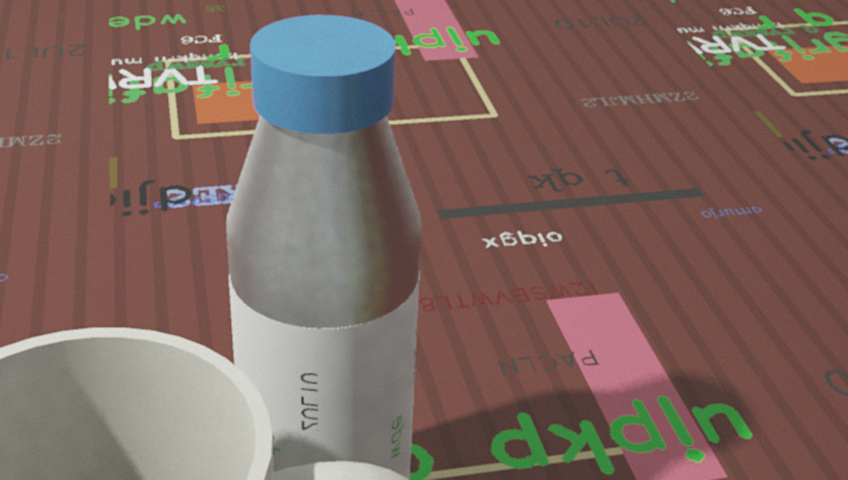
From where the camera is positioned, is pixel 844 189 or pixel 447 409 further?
pixel 844 189

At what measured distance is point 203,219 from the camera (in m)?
0.446

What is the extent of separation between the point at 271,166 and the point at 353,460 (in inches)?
3.09

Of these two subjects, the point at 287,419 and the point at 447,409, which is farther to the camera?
the point at 447,409

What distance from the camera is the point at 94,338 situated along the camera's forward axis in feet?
0.798

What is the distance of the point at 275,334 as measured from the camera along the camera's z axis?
261 mm

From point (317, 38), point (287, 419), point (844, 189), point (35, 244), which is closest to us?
point (317, 38)

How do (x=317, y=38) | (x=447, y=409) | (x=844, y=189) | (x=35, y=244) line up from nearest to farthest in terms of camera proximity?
1. (x=317, y=38)
2. (x=447, y=409)
3. (x=35, y=244)
4. (x=844, y=189)

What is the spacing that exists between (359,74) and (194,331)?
0.180 meters

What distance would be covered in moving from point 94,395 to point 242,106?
28.7cm

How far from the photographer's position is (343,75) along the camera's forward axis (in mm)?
232

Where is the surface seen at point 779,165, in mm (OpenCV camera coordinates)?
(151, -32, 498)

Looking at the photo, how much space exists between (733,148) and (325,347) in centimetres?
30.1

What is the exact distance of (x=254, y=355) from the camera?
0.269 meters

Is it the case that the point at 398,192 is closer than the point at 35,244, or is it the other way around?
the point at 398,192

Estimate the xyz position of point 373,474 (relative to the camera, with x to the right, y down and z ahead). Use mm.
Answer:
(-10, 46, 231)

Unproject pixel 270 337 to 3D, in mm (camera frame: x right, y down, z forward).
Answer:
(-34, 22, 262)

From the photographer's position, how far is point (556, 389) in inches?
14.68

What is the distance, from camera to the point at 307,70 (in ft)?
0.764

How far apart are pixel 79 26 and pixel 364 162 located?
15.20 inches

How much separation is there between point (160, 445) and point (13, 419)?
0.032 meters

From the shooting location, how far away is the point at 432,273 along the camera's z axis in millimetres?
423

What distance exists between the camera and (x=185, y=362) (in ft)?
0.796
